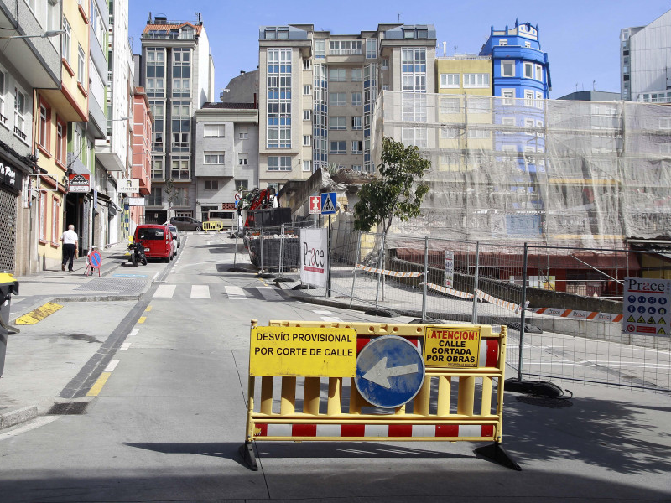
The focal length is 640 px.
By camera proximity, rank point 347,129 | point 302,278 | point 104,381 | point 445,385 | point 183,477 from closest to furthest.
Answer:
point 183,477 < point 445,385 < point 104,381 < point 302,278 < point 347,129

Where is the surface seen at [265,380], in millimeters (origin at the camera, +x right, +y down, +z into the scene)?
(-574, 1055, 5260)

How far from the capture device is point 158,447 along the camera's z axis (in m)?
5.57

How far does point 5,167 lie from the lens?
61.1ft

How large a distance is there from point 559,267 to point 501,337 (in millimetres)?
9615

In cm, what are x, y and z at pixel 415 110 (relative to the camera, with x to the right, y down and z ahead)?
(342, -604, 2760)

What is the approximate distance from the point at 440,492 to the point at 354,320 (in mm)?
9757

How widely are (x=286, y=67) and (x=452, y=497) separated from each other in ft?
246

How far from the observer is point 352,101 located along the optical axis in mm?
79144

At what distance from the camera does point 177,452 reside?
545 cm

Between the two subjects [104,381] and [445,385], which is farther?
[104,381]

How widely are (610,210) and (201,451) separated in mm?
23662

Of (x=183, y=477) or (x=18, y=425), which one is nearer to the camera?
(x=183, y=477)

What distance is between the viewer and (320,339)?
528cm

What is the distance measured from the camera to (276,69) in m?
75.7

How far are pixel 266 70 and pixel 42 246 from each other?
55.6 meters

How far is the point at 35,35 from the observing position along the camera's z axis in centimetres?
1720

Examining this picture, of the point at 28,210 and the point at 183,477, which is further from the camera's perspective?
the point at 28,210

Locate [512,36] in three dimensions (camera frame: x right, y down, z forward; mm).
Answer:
(19201, -23417, 70589)

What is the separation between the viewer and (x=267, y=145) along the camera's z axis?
7644 cm

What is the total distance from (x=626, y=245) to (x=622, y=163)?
11.1ft

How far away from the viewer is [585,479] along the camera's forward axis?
5230 mm

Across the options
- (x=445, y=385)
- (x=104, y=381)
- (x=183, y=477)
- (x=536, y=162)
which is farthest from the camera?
(x=536, y=162)
